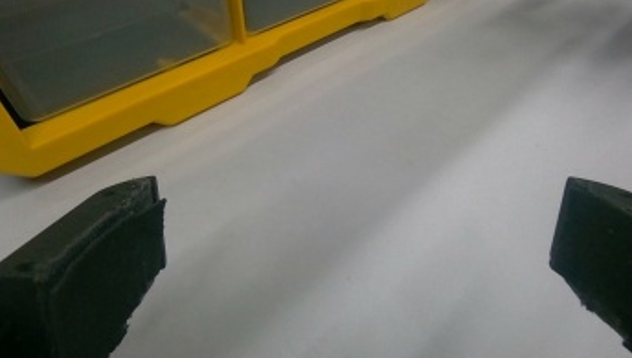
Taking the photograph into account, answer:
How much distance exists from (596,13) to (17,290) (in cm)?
41.9

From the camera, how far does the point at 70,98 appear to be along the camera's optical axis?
0.19m

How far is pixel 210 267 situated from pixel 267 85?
0.13 meters

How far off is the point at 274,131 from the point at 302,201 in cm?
5.3

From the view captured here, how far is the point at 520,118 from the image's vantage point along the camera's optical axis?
0.771 feet

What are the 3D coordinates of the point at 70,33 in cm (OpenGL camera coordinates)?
(-10.5, 6.2, -16.9)

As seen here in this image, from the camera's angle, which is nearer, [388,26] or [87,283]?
[87,283]

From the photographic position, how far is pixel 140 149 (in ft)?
0.70

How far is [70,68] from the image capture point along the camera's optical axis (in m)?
0.18

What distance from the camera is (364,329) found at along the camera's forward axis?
0.15 metres

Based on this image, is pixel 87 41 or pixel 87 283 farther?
pixel 87 41

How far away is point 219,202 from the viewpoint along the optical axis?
0.19 meters

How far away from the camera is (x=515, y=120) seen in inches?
9.22

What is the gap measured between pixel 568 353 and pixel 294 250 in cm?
11.0

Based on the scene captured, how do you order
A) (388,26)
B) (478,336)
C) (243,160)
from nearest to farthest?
(478,336), (243,160), (388,26)

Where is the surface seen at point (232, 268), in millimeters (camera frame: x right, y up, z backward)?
(-35, -37, -168)

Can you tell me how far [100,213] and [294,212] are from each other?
0.12 metres

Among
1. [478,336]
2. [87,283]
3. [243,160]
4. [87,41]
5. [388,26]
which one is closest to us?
[87,283]

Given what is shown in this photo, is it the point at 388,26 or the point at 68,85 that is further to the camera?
the point at 388,26

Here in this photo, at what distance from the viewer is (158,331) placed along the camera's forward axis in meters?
0.15

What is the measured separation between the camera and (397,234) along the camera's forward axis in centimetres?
18.1

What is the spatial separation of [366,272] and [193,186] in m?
0.09

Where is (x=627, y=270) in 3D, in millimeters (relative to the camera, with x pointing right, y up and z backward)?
(52, -15, -66)
